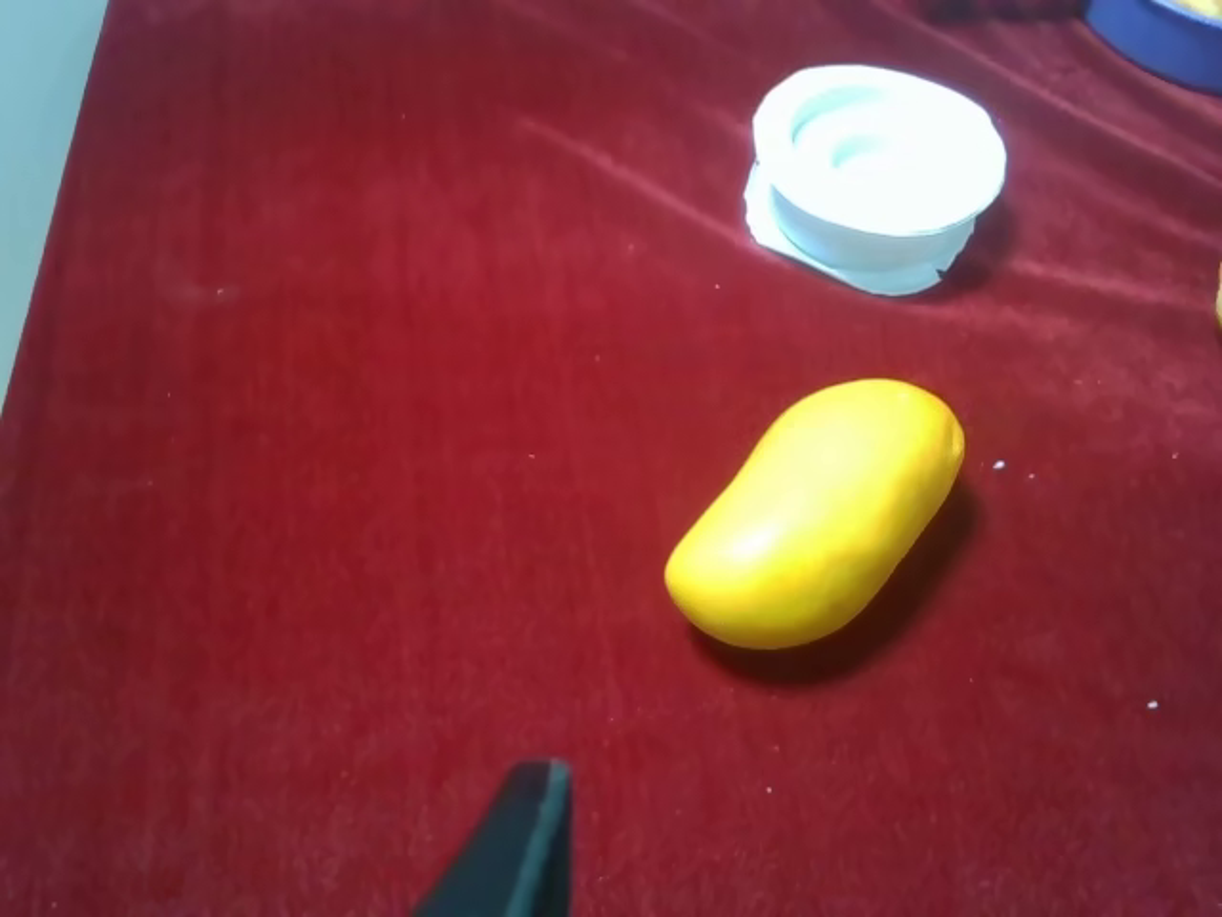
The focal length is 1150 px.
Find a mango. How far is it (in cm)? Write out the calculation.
Location: (846, 478)
Endpoints: (749, 459), (892, 571)
Size in pixels = √((892 - 749)² + (571 - 459)²) = 182 px
True size ≈ 5.6 cm
Depth = focal length × true size / size in pixels = 1150 × 5.6 / 182 = 35.4 cm
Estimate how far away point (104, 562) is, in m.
0.38
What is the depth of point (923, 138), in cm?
48.4
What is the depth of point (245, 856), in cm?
33.0
